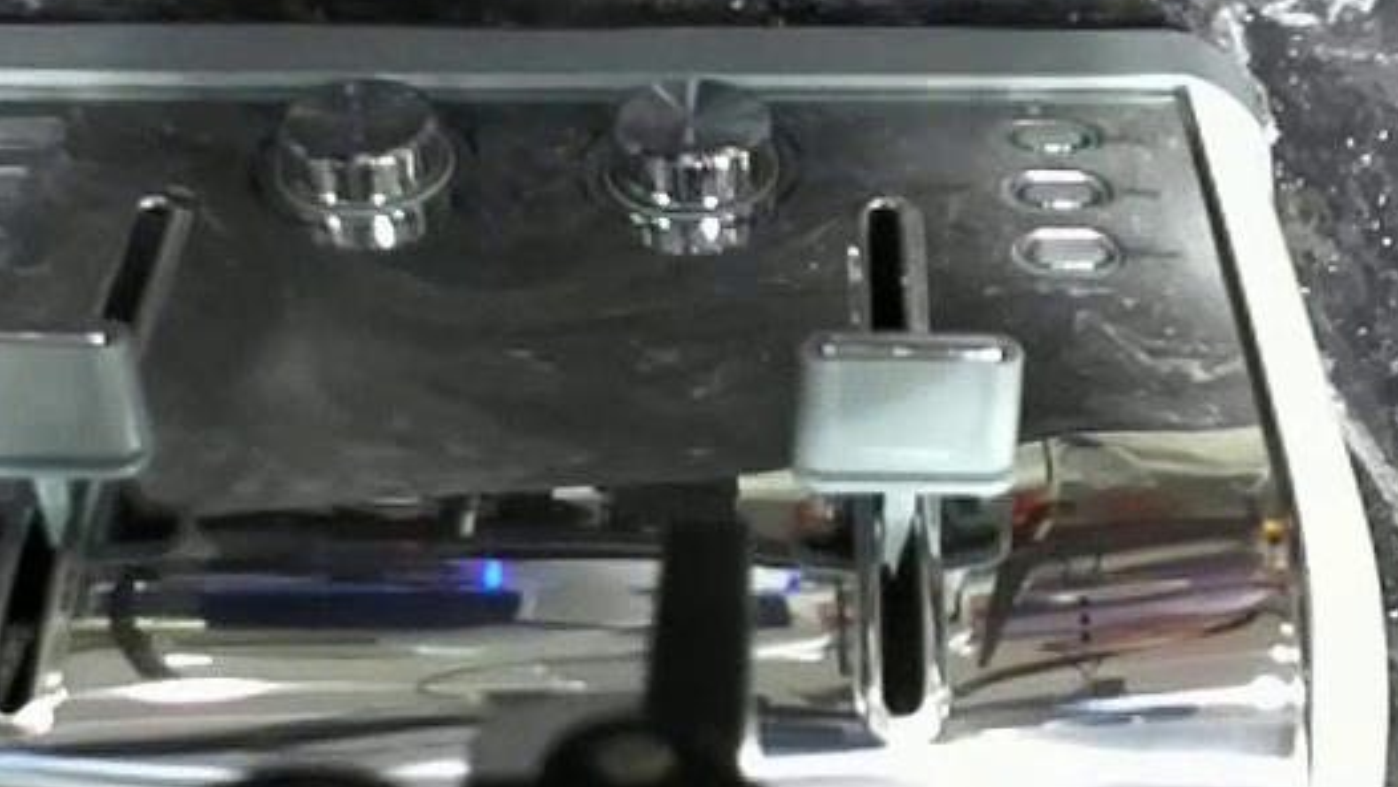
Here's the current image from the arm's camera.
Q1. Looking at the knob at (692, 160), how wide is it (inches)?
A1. 1 inch

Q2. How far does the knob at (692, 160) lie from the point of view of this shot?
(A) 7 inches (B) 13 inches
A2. B

